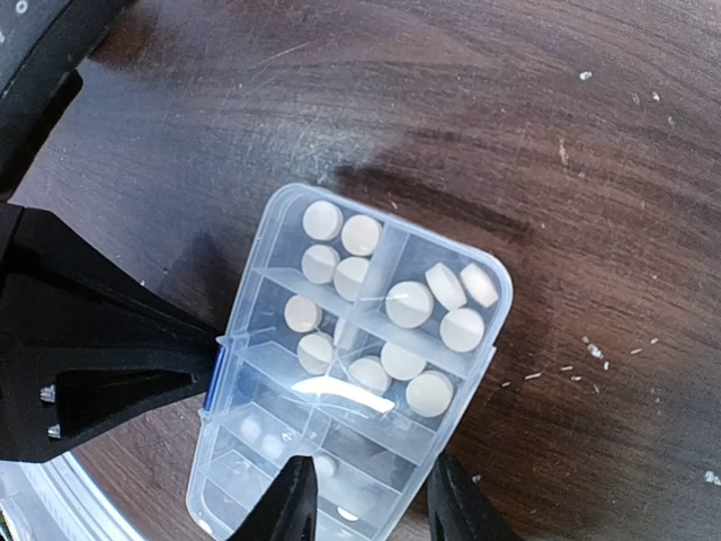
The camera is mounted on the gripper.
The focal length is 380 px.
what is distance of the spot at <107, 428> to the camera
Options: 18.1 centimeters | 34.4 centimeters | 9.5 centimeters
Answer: 9.5 centimeters
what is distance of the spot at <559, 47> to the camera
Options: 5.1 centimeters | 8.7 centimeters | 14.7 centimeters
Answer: 8.7 centimeters
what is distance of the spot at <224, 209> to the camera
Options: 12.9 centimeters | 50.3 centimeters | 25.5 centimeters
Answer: 12.9 centimeters
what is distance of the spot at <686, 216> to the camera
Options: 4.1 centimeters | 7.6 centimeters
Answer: 7.6 centimeters
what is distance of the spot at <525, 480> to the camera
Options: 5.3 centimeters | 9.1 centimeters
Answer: 9.1 centimeters
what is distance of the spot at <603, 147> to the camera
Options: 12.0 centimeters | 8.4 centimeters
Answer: 8.4 centimeters
